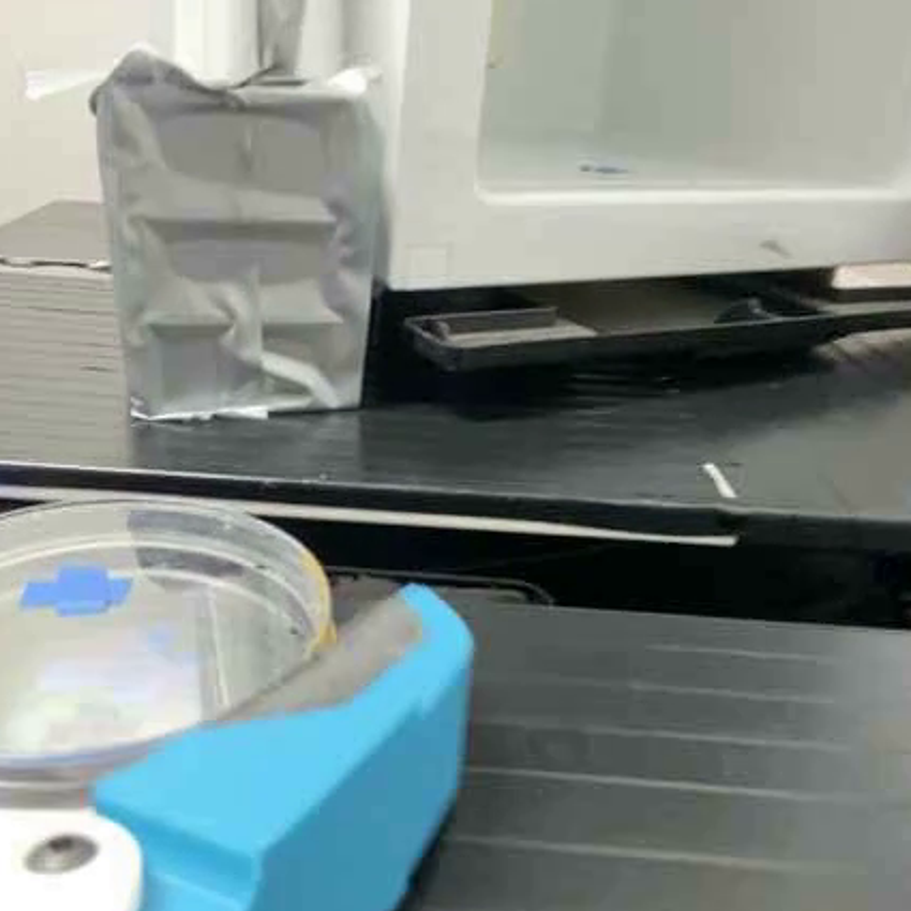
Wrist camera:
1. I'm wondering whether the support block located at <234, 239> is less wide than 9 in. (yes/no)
Yes.
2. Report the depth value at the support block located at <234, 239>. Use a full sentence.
The distance between the lens and the support block located at <234, 239> is 0.323 m.
